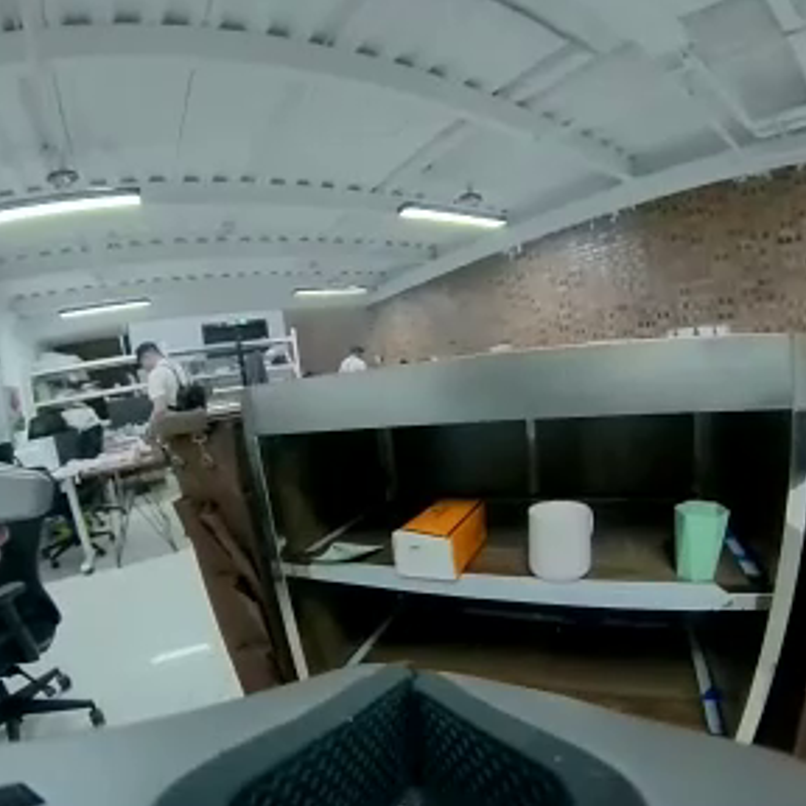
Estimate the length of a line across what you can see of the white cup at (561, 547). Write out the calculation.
True size ≈ 10.5 cm
Endpoints: (561, 502), (561, 580)
Size in pixels = 580 - 502 = 78 px
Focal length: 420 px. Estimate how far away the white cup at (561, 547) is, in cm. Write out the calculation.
Depth = focal length * true size / size in pixels = 420 * 10.5 / 78 = 56.5 cm
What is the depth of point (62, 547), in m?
2.88
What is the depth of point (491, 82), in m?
2.11
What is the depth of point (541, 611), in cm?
96.5
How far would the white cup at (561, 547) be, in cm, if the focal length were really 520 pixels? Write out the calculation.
Depth = focal length * true size / size in pixels = 520 * 10.5 / 78 = 70.0 cm
